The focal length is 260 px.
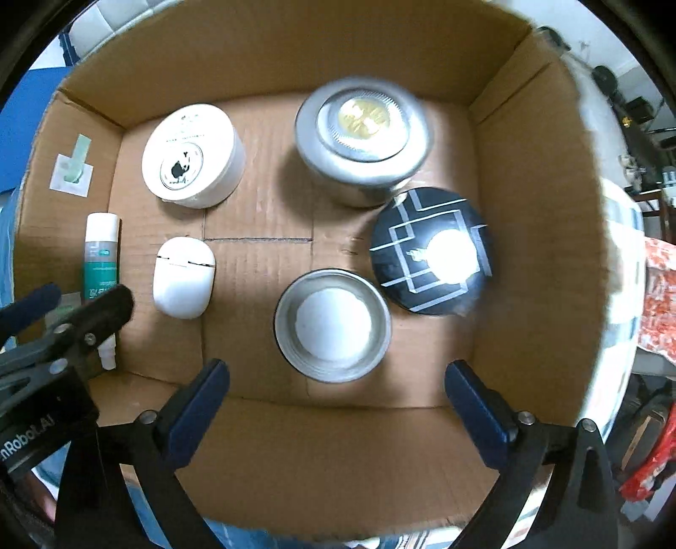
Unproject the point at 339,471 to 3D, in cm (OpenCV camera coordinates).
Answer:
(0.2, 10.3, 11.6)

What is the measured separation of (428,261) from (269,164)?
12.4 cm

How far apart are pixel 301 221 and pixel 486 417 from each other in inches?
5.92

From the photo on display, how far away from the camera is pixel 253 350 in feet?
0.573

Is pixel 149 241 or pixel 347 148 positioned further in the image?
pixel 149 241

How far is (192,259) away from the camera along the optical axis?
0.149 meters

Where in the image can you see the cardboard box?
(527, 262)

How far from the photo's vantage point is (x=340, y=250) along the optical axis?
0.550 ft

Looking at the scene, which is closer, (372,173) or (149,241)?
(372,173)

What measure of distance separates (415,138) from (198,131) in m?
0.126

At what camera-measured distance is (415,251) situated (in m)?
0.137

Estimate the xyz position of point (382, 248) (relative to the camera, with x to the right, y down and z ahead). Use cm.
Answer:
(2.6, -2.0, 13.9)

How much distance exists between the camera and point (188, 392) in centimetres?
7.5

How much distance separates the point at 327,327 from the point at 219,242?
9.6cm

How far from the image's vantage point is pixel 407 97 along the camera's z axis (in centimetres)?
10.3

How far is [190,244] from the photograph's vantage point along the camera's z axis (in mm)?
150

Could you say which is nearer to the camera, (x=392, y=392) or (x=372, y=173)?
(x=372, y=173)

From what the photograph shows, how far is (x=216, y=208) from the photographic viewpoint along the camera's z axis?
0.543ft
